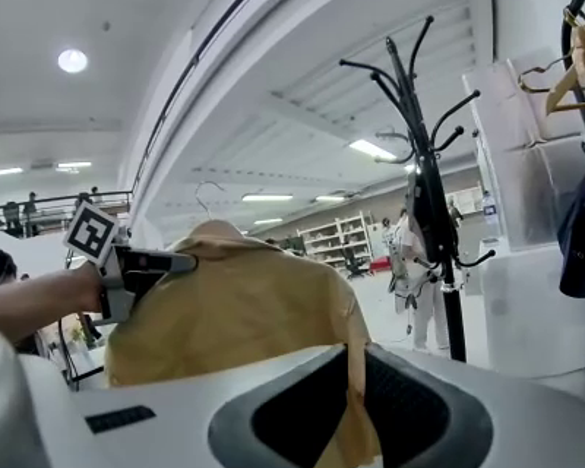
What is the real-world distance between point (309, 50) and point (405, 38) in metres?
0.866

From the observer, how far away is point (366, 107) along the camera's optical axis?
2314mm

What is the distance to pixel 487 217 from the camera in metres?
0.777

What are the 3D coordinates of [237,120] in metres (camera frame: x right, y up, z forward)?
(-0.635, 1.200, 2.305)

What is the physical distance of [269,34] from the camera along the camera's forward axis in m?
1.106

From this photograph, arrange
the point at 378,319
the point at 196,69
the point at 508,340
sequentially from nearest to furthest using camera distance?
1. the point at 508,340
2. the point at 196,69
3. the point at 378,319

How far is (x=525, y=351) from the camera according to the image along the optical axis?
16.83 inches

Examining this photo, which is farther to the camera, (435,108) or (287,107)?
(435,108)

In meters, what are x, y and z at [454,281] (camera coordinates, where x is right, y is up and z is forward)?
(0.427, -0.134, 0.480)

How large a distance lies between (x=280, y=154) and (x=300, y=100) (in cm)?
129.7

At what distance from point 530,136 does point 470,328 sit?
2337 mm

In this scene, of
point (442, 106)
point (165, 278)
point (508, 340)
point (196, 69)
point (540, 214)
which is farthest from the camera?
point (442, 106)

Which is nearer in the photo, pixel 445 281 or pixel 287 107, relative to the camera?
pixel 445 281

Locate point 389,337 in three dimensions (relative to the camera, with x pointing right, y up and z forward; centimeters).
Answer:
(115.1, -131.7, 242.0)

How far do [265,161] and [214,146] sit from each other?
955 millimetres

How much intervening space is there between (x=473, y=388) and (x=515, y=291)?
2.520 ft

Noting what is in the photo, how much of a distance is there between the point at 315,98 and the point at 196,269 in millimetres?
2299

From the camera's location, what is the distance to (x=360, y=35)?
127.0 cm

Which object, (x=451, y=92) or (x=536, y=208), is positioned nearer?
(x=536, y=208)

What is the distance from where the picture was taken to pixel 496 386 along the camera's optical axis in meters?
0.044

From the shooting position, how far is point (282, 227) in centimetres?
556.8

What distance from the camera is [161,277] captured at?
347mm

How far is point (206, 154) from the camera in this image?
2.954 m
